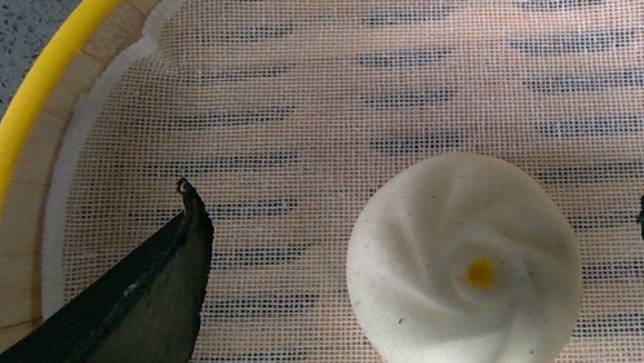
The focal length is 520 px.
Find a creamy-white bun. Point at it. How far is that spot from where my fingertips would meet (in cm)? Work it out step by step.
Where the fingertips would meet: at (418, 214), depth: about 10.2 cm
Creamy-white bun: at (465, 265), depth: about 10.8 cm
Ahead = object depth - fingertip depth = 10.8 - 10.2 = 0.6 cm
Right of the fingertips: about 1.0 cm
Down from the fingertips: about 1.2 cm
Distance = sqrt(ahead^2 + right^2 + down^2) = sqrt(0.6^2 + 1.0^2 + 1.2^2) = 1.7 cm
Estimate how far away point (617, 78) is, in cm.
15.5
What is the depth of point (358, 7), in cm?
15.9
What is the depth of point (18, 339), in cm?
11.8
